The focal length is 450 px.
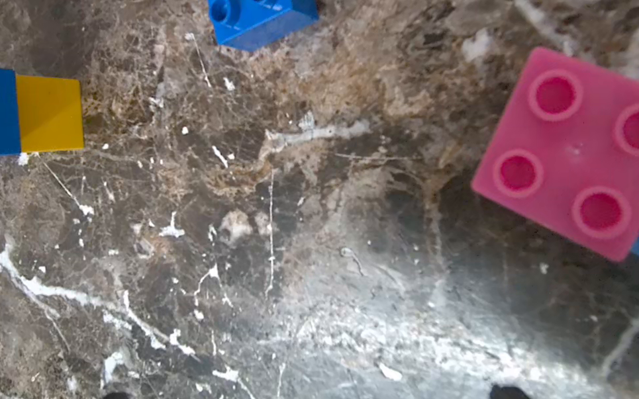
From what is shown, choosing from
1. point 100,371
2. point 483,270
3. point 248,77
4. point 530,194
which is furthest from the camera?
point 100,371

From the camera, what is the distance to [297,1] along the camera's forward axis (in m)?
0.140

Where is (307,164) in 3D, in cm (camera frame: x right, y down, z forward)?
(-0.4, -1.3, 16.3)

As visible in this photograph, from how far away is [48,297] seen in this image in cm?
24.8

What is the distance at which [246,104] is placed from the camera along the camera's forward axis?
171 mm

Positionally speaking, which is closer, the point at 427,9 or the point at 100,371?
the point at 427,9

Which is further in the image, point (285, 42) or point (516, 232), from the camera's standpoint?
point (285, 42)

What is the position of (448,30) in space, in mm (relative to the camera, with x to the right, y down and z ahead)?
(40, -49, 134)

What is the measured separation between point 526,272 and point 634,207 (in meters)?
0.052

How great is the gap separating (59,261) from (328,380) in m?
0.160

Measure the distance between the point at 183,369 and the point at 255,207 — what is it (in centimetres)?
8.4

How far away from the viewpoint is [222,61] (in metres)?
0.173

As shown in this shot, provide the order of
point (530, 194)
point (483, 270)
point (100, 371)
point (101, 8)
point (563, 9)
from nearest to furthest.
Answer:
point (530, 194), point (563, 9), point (483, 270), point (101, 8), point (100, 371)

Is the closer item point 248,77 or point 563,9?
point 563,9

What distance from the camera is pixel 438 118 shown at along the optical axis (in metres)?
0.140

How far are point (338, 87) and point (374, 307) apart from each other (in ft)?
0.238

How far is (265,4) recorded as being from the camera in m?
0.135

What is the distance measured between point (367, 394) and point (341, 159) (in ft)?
0.260

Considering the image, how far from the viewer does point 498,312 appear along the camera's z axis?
14.1cm

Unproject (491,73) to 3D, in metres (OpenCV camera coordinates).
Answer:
(0.051, -0.035, 0.131)

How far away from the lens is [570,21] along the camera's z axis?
0.120 metres

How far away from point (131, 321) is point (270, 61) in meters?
0.137

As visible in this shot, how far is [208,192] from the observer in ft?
0.609
